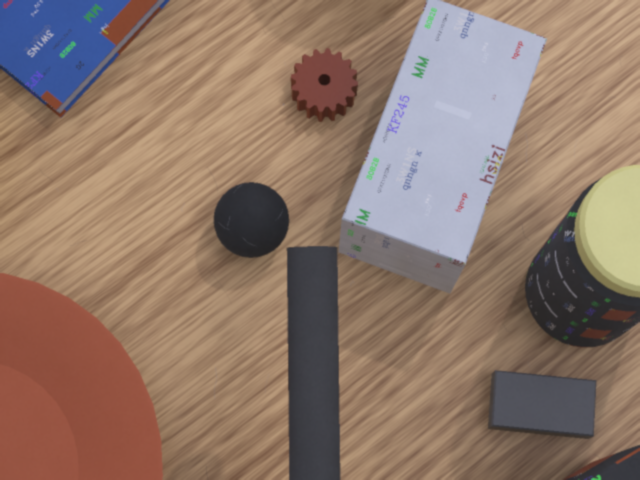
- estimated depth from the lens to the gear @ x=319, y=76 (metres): 0.721
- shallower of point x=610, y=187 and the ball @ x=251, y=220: point x=610, y=187
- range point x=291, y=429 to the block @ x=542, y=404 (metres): 0.170
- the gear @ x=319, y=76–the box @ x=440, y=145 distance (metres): 0.099
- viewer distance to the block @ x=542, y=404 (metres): 0.682
